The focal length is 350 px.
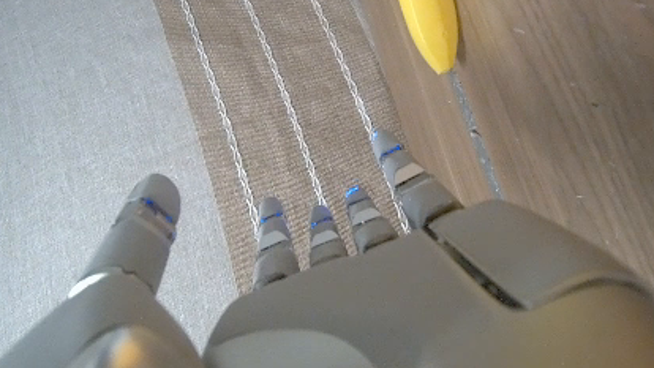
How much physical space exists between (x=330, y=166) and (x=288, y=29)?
23.5 cm

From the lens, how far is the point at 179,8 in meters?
0.626

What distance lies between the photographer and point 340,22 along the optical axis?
1.918ft

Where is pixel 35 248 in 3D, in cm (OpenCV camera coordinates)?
(-47.6, 9.6, 56.6)

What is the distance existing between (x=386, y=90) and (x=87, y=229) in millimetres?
522

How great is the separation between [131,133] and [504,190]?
57.1 centimetres

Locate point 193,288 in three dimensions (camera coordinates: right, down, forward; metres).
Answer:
(-0.200, 0.142, 0.528)

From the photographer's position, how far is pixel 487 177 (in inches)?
11.02

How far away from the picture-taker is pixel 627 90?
128 mm

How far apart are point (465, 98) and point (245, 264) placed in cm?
38.0

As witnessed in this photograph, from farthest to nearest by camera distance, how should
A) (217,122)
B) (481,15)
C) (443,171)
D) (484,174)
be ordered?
(217,122)
(443,171)
(484,174)
(481,15)

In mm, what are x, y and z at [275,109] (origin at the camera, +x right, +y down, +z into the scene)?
(-84, -111, 567)

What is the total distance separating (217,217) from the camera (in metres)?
0.544

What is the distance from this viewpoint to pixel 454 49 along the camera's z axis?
24.6 centimetres

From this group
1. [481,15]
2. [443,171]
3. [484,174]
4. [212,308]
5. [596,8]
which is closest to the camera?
[596,8]

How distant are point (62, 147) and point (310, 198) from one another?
44.6cm

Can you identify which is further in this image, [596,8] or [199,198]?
[199,198]

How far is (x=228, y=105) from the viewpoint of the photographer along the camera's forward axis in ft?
1.894

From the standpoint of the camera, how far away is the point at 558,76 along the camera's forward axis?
0.533ft

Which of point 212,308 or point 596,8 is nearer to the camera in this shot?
point 596,8

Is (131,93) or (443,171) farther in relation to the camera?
(131,93)

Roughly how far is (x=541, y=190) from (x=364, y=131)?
35.6 cm

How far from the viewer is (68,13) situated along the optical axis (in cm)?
65.4
